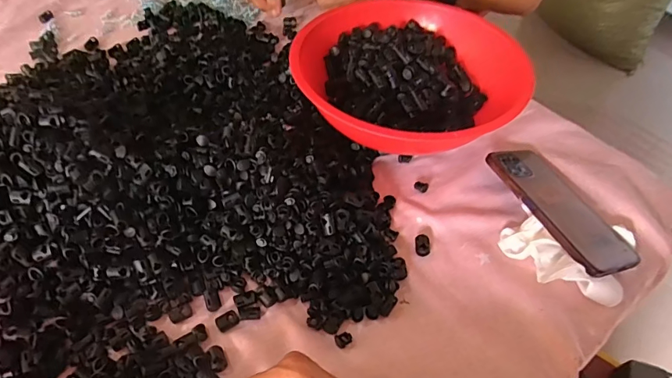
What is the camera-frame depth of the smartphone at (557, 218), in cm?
44.8
